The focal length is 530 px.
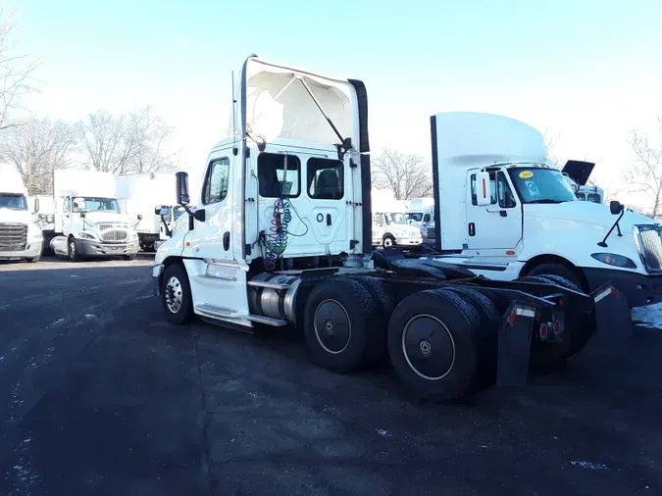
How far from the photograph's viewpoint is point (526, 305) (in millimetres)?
4473

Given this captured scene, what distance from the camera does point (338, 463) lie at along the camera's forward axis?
12.3 ft

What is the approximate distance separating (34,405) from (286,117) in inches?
198

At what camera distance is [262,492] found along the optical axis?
334cm

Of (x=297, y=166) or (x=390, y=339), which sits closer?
(x=390, y=339)

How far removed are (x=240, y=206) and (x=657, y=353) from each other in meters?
5.70

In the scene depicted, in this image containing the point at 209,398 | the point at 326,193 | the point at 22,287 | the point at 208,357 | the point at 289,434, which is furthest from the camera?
the point at 22,287

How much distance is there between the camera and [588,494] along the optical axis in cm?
330

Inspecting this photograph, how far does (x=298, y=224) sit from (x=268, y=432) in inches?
149

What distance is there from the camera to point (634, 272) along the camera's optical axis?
736cm

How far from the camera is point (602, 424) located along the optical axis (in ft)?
14.6

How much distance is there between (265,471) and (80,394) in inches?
99.3

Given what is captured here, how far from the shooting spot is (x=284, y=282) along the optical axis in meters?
6.66

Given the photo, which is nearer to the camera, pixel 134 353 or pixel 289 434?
pixel 289 434

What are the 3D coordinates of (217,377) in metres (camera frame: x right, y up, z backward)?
(-1.22, -1.40, -5.70)

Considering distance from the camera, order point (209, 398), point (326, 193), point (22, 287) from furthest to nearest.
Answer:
point (22, 287) > point (326, 193) > point (209, 398)

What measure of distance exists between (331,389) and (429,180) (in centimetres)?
6907

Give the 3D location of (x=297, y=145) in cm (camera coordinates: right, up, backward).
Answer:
(-48, 146, -757)

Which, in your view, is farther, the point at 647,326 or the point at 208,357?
the point at 647,326

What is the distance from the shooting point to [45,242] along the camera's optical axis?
81.2ft

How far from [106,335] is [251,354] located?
2.45m

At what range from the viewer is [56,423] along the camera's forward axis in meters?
4.43

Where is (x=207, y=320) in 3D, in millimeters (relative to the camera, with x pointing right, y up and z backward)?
(-1889, -1102, -8102)
